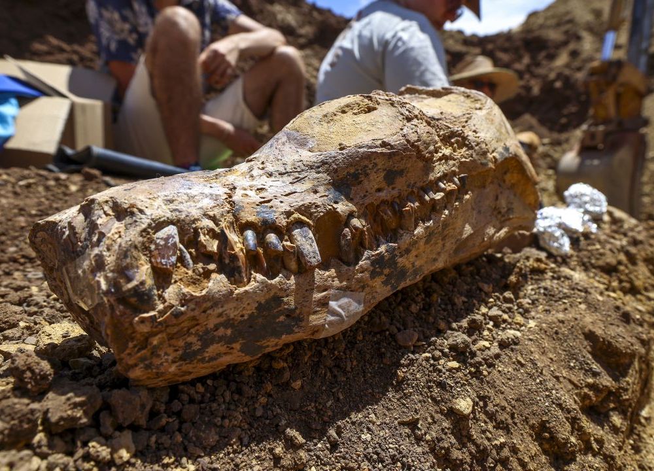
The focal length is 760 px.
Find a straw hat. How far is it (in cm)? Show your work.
Pixel: (488, 74)
Endpoints: (458, 65), (517, 87)
Apparent span = √((517 − 458)² + (87 − 65)²) = 63 px
Actual span ≈ 29.0 cm
Distance = focal length × actual span ÷ apparent span = 760 × 29.0 ÷ 63 = 349.8 cm
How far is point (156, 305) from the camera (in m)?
1.54
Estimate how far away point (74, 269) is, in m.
1.61
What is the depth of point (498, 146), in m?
2.11
